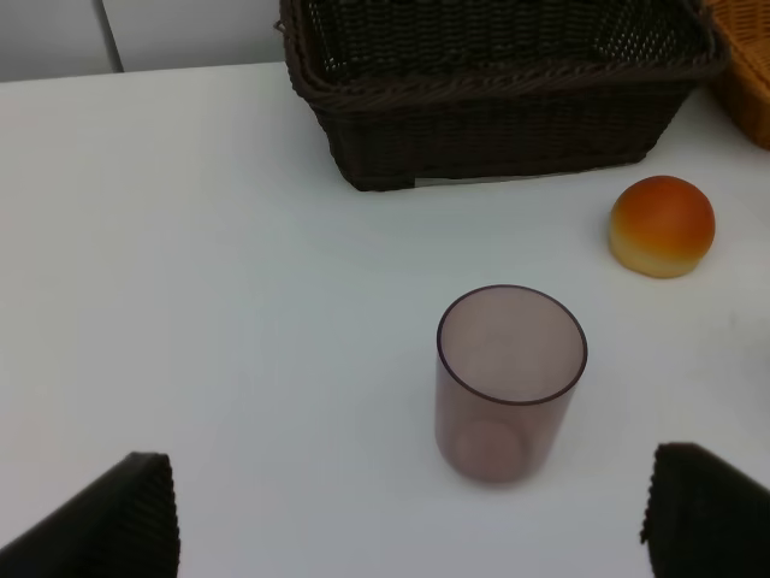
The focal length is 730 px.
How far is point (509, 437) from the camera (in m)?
0.342
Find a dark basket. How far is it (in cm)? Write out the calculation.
Pixel: (505, 134)
Edges: (298, 95), (688, 95)
Apparent span = 688 − 298 = 390 px
True span ≈ 25.4 cm
Depth = focal length × true span ÷ apparent span = 730 × 25.4 ÷ 390 = 47.5 cm
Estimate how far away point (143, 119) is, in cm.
59.3
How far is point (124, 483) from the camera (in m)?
0.097
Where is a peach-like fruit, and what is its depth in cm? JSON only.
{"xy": [662, 224], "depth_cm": 45.7}
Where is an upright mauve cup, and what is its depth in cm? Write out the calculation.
Pixel: (511, 379)
Edges: (507, 483), (513, 286)
Apparent span = √((513 − 507)² + (483 − 286)²) = 197 px
True span ≈ 10.3 cm
Depth = focal length × true span ÷ apparent span = 730 × 10.3 ÷ 197 = 38.2 cm
